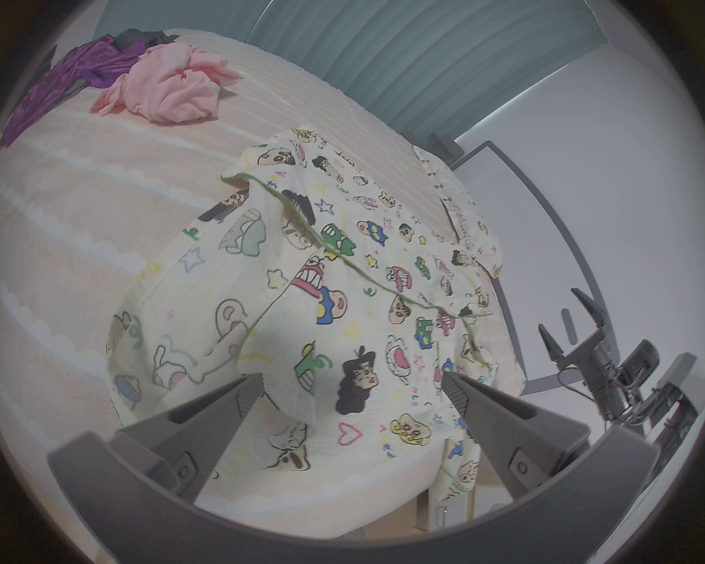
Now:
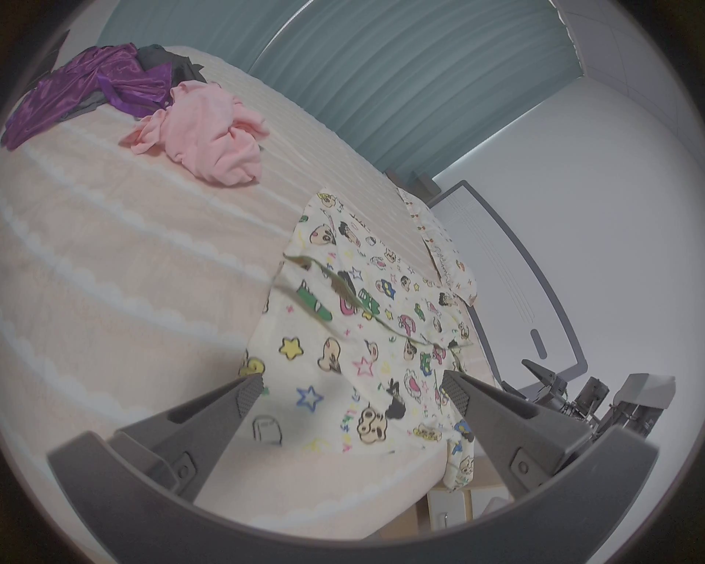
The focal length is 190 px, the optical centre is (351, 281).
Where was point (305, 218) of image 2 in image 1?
[263, 145]
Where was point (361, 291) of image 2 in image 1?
[329, 226]
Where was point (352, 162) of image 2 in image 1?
[357, 115]
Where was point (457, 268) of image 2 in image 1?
[479, 230]
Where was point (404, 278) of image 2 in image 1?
[405, 226]
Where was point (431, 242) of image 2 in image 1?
[450, 201]
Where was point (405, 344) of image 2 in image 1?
[394, 302]
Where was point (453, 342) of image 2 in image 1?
[466, 309]
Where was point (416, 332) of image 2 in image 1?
[413, 289]
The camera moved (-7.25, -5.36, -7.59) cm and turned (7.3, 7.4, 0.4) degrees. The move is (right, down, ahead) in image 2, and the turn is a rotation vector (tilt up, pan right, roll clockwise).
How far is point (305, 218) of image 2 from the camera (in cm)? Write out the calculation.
Same point in image 1: (263, 145)
Lens distortion: too large to triangulate
Depth by eye ≈ 28.4 cm
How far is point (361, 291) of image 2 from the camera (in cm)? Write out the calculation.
Same point in image 1: (329, 226)
Lens distortion: small
Corrected for the turn = (329, 226) rotated by (-7.3, -7.4, -0.4) degrees = (304, 251)
Shift in x = 304 - 361 = -57 px
Pixels from centre = 304 - 351 = -47 px
Depth = (focal length * move right - pixels from centre * move ahead) / shift = (190 * (-7.25) - (-47) * (-7.59)) / (-57) = (-1377.5 - 356.73) / (-57) = -1734.23 / (-57) = 30.4 cm
